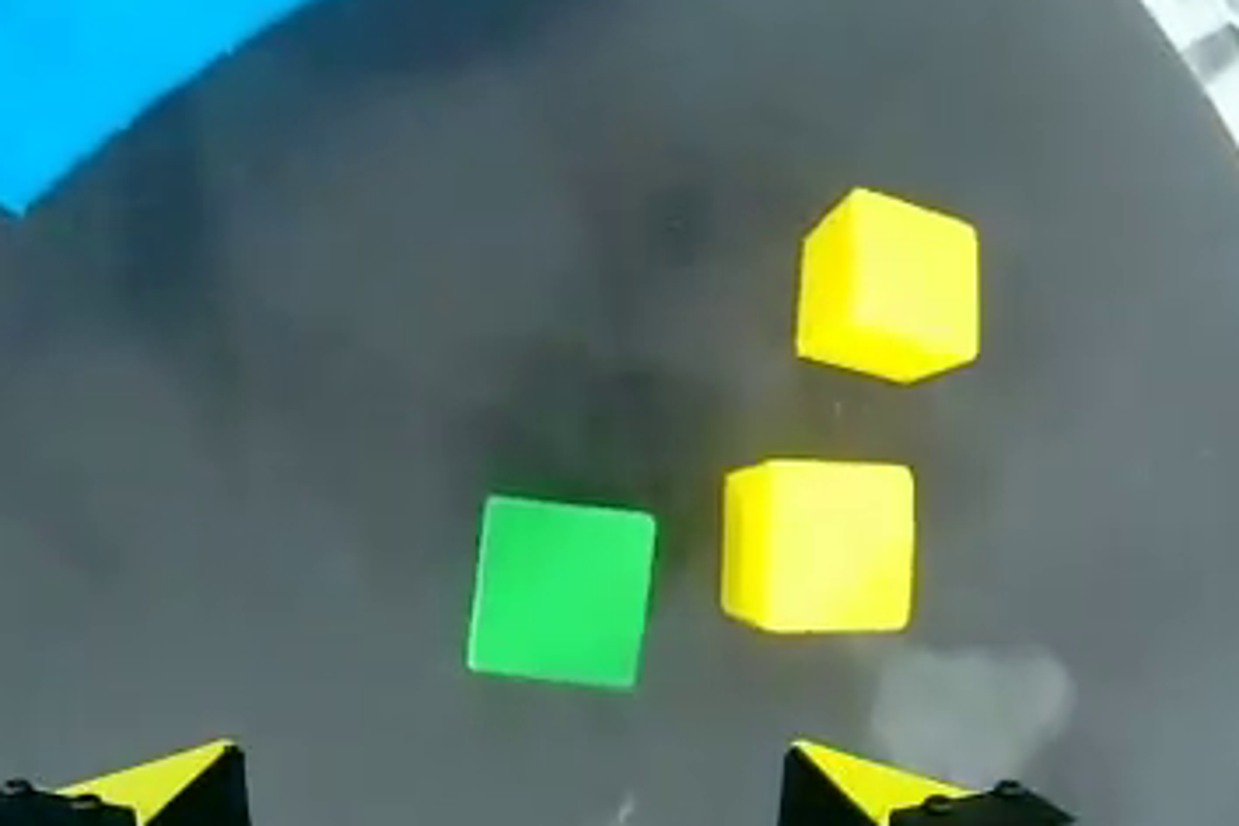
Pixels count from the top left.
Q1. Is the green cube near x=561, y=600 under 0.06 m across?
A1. Yes

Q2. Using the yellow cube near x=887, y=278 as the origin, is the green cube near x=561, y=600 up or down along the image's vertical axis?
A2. Down

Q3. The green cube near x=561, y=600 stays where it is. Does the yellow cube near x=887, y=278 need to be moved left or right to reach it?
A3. Left

